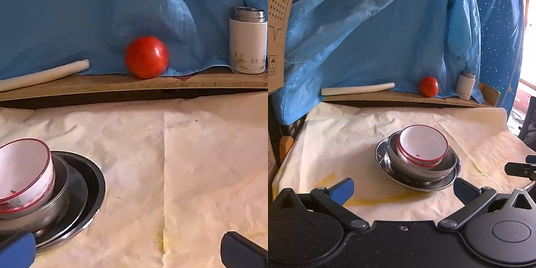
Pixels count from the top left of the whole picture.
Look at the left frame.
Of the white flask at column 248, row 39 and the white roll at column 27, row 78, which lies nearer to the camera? the white flask
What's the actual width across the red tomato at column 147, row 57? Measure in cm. 7.1 centimetres
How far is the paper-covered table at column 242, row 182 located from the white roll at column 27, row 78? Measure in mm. 389 millimetres
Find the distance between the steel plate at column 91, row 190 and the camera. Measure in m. 0.306 metres
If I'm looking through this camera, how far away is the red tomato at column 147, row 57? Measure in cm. 42.8 centimetres
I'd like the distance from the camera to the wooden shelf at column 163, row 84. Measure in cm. 44.6 centimetres
